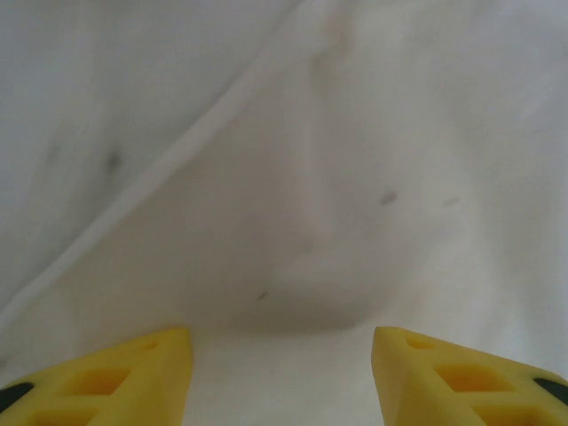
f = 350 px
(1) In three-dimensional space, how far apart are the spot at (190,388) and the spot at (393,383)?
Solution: 2 inches
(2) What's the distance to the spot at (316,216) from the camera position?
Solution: 4 inches
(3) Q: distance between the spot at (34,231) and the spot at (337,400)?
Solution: 4 inches
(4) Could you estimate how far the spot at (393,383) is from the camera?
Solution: 3 inches
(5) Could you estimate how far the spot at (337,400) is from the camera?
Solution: 4 inches
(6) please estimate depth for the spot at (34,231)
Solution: 3 inches
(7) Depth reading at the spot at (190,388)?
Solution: 4 inches
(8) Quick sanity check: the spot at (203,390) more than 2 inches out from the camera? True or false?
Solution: true
